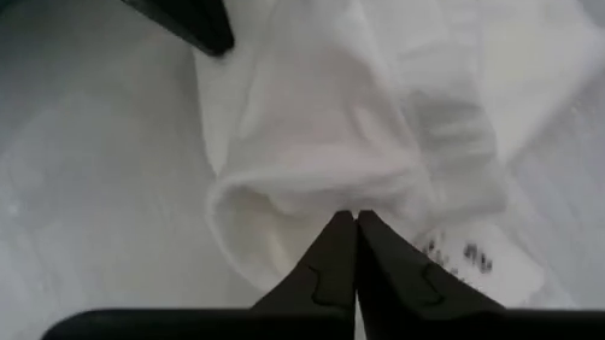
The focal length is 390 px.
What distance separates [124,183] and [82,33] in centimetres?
7.8

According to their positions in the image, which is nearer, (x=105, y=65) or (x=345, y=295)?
(x=345, y=295)

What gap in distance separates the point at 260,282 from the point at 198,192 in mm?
47

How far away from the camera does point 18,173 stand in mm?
187

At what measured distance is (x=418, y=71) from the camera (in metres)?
0.150

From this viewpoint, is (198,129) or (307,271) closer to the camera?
(307,271)

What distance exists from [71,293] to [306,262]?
0.149m

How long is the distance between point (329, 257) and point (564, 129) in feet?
0.417

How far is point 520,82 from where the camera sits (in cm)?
15.0

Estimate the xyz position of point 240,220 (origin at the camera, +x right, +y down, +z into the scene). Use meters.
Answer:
(-0.025, 0.020, 0.159)

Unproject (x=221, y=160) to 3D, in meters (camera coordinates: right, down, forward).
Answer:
(-0.034, -0.004, 0.167)

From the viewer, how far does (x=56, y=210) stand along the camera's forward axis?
0.596 ft

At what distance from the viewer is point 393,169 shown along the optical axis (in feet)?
0.479

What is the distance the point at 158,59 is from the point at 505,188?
0.522 feet

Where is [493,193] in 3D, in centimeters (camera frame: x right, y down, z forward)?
(7.3, 0.9, 14.7)

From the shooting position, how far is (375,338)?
0.285ft

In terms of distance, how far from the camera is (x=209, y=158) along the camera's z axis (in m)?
0.171

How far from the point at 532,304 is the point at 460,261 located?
3.1 cm

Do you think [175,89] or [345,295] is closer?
[345,295]

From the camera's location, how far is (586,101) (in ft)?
0.490

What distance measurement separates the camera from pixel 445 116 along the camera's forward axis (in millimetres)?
148
